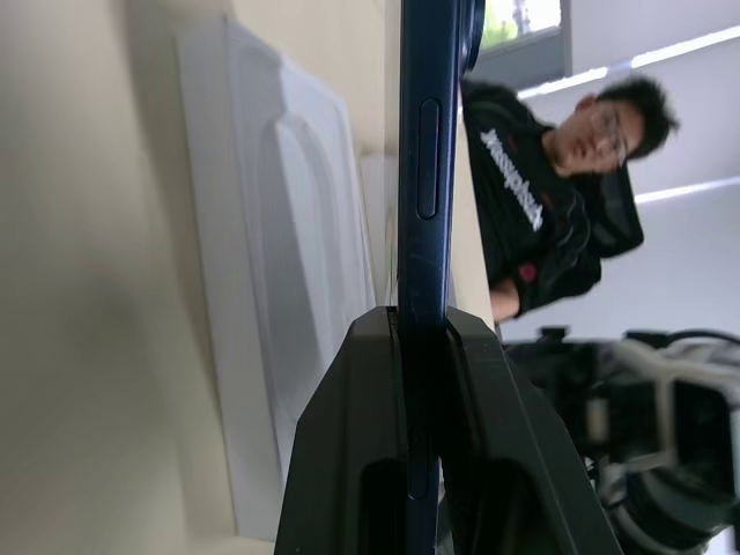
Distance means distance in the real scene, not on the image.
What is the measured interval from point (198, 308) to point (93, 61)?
71mm

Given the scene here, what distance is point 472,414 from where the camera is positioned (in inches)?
2.42

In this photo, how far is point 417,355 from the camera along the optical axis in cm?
8.2

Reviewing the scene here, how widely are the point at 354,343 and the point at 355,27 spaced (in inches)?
10.47

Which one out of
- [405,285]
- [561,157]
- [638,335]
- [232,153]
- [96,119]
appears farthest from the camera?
[561,157]

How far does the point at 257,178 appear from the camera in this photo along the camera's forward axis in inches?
6.54

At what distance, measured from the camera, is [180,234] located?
13.4 centimetres

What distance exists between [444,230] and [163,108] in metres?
0.103

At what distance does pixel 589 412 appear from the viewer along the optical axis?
0.208 meters

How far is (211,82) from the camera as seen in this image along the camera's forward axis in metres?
0.151

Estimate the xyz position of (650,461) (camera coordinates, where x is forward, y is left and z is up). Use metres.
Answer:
(0.194, -0.122, -0.078)

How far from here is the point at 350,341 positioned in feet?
0.252

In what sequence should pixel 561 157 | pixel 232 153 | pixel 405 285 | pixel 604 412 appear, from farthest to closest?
pixel 561 157 → pixel 604 412 → pixel 232 153 → pixel 405 285

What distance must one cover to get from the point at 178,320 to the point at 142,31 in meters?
0.085

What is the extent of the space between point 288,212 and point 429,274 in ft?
0.376

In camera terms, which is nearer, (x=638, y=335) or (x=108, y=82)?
(x=108, y=82)

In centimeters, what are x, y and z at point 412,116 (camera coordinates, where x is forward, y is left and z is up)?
(7.4, -0.7, 2.7)

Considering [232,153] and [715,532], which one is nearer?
[232,153]

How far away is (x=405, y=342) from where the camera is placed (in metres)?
0.081

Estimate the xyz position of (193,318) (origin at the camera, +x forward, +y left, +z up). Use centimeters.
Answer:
(13.5, 5.2, -1.1)

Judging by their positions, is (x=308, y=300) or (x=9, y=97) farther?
(x=308, y=300)

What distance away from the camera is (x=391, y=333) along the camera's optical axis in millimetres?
81

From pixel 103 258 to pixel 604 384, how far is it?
0.204m
